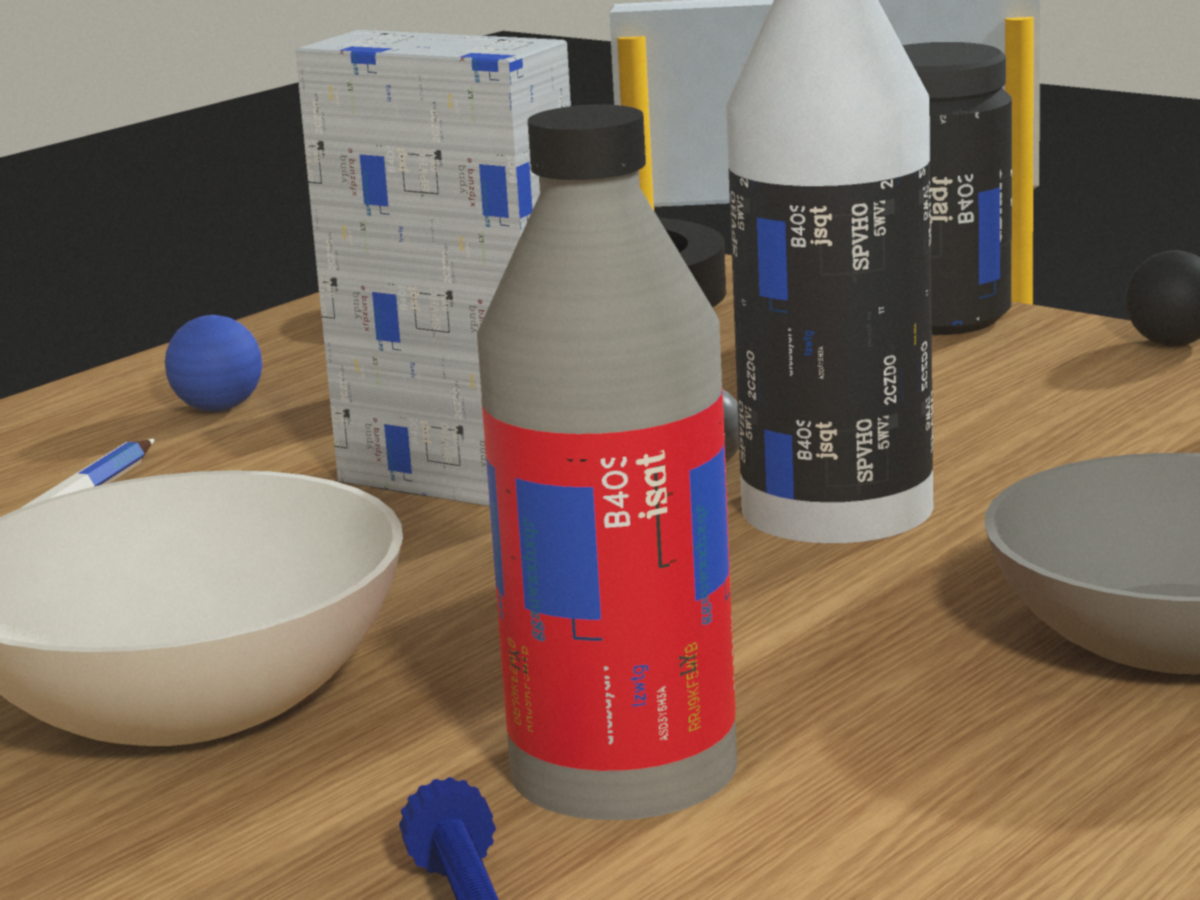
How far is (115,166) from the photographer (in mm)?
5746

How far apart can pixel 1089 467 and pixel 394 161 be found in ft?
0.867

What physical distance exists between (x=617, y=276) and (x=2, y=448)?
1.439ft

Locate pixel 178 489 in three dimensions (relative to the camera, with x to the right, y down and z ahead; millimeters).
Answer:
(-137, 13, 794)

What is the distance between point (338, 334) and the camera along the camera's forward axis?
897 mm

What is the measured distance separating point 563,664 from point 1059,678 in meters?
0.167

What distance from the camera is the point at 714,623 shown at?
25.79 inches

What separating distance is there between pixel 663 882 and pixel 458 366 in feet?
0.958

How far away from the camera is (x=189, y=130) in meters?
6.087

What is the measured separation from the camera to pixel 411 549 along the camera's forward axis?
85.2 cm

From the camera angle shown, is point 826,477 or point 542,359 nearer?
point 542,359

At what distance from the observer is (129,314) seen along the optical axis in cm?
454.6

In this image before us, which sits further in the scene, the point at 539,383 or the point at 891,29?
the point at 891,29

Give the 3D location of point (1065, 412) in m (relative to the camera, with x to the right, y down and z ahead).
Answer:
(0.182, -0.015, 0.949)

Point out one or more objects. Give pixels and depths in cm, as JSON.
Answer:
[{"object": "bolt", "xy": [451, 835], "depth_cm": 62.2}, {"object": "ball", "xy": [1166, 298], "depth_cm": 99.7}]

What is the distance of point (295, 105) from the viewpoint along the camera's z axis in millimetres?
6309

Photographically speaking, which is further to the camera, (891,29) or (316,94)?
(316,94)

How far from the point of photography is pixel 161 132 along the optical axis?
6084 millimetres
